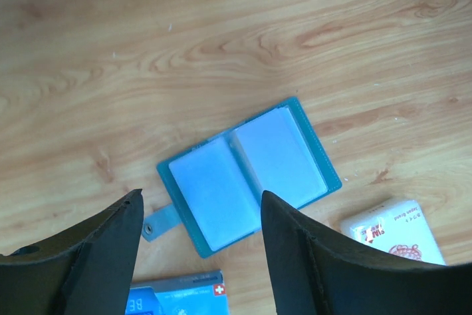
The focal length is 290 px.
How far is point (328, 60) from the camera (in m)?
0.297
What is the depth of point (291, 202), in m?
0.279
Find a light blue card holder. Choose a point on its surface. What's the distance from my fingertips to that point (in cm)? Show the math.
Where the fingertips would meet: pixel (201, 196), depth ≈ 14.9 cm
Light blue card holder: pixel (262, 156), depth ≈ 28.1 cm
Ahead = object depth − fingertip depth = 28.1 − 14.9 = 13.2 cm
Right of the fingertips ≈ 5.8 cm
Down from the fingertips ≈ -2.4 cm
Distance = √(ahead² + right² + down²) = √(13.2² + 5.8² + (-2.4)²) = 14.6 cm
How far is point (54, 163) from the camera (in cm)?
29.0
